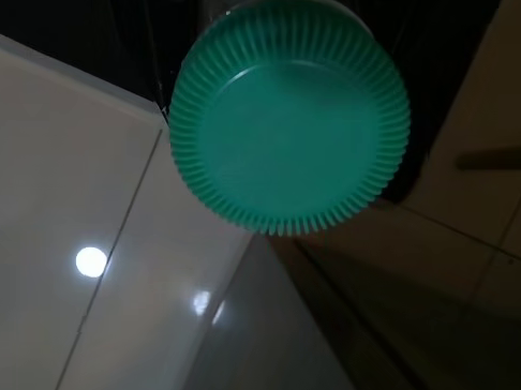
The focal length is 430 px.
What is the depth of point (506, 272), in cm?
77.0
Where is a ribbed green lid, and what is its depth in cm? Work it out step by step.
Location: (289, 114)
Opposite edges: (202, 35), (369, 201)
Span in pixels = sqrt((369 - 202)^2 + (201 - 35)^2) = 235 px
True span ≈ 3.8 cm
Distance = focal length * true span / span in pixels = 430 * 3.8 / 235 = 7.0 cm
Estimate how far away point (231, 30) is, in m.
0.060
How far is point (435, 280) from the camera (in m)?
0.764
